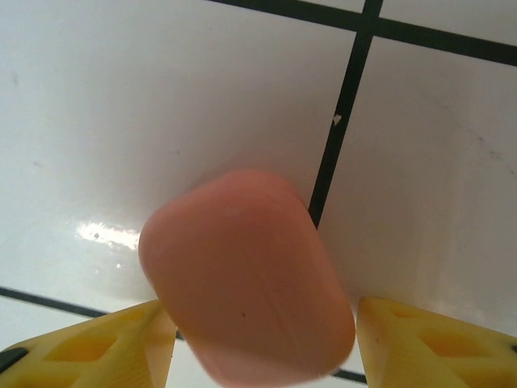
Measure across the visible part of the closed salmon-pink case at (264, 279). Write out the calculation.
Physical size ~ 4.1 cm
Edge pixels: (176, 324), (324, 250)
Size in the image = sqrt((324 - 176)**2 + (324 - 250)**2) = 165 px
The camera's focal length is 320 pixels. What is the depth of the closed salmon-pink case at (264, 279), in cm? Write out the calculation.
Depth = focal length * physical size / size in the image = 320 * 4.1 / 165 = 8.0 cm
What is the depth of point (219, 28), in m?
0.076
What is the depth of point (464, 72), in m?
0.074
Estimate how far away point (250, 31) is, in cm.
7.6
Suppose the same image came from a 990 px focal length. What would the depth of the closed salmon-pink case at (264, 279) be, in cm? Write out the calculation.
Depth = focal length * physical size / size in the image = 990 * 4.1 / 165 = 24.6 cm
